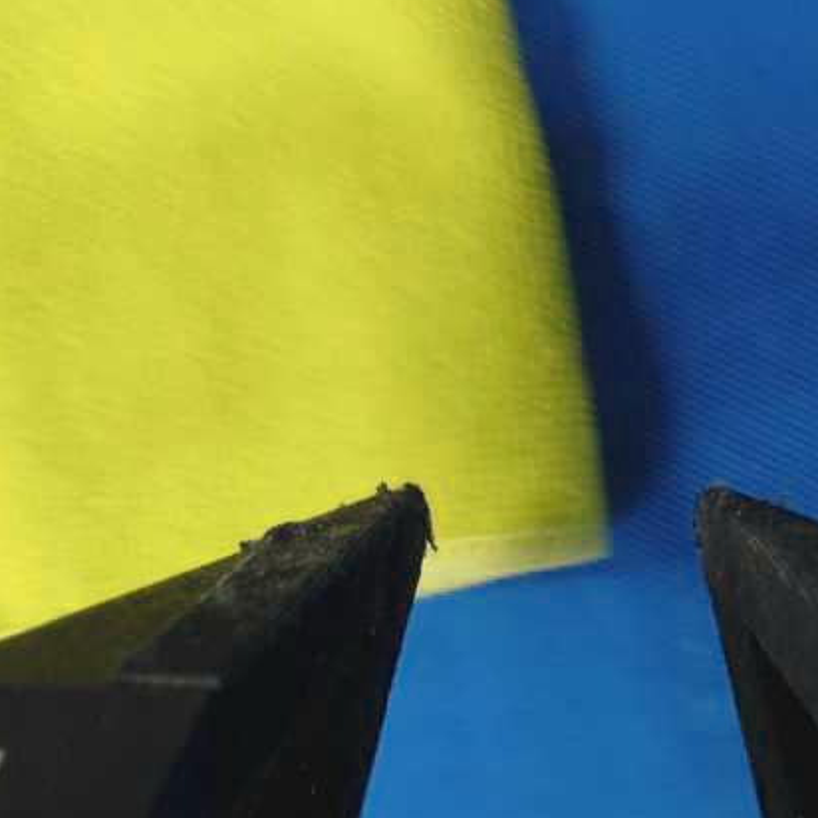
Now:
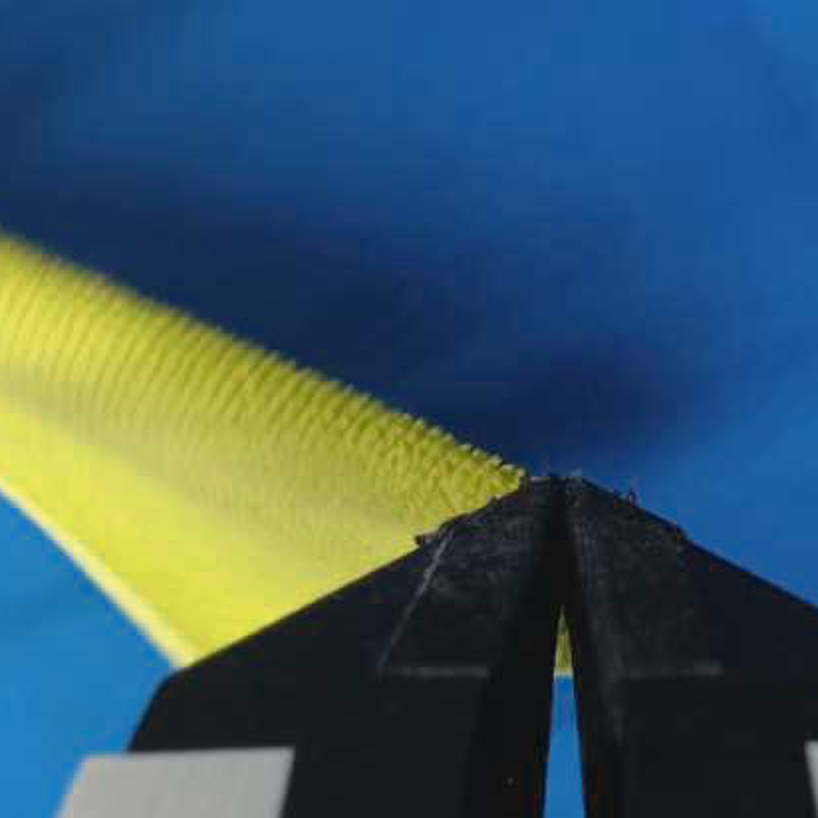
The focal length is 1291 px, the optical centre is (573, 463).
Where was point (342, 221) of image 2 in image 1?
out of view
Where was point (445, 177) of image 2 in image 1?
out of view
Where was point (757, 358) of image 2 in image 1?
out of view
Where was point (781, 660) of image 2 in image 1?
on the gripper
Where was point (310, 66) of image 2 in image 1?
out of view
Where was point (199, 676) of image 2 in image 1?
on the gripper
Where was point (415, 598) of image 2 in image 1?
on the gripper
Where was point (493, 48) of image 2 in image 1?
out of view
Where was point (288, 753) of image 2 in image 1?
on the gripper
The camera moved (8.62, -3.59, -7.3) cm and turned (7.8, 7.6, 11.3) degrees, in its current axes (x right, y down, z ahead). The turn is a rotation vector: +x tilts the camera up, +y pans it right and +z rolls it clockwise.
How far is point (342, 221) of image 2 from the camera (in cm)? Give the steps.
Match in image 1: out of view, so can't triangulate
Estimated depth ~ 29.9 cm
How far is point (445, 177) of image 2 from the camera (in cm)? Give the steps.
Match in image 1: out of view, so can't triangulate
Estimated depth ~ 29.8 cm
